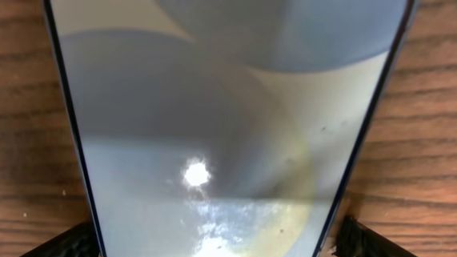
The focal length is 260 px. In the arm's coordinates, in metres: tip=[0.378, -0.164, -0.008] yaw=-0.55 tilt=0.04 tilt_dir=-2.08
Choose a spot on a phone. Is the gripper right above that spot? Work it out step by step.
Phone: at (222, 89)
Where the gripper would land: (209, 236)
Offset right in the image ≈ 0.002 m
Offset up in the image ≈ 0.055 m
Image right, in the arm's axes = (cos(yaw), sin(yaw)) = (cos(-0.55), sin(-0.55)) = (0.853, -0.523)
Image up, in the arm's axes = (-sin(yaw), cos(yaw)) = (0.523, 0.853)
Move = offset right × image right + offset up × image up = 0.002 × (0.853, -0.523) + 0.055 × (0.523, 0.853) = (0.030, 0.046) m
Goal = tip + move = (0.378, -0.164) + (0.030, 0.046) = (0.408, -0.118) m
Distance to move = √(0.030² + 0.046²) = 0.055 m
Lined up (within 0.02 m)? 0.055 ≥ 0.02, so no
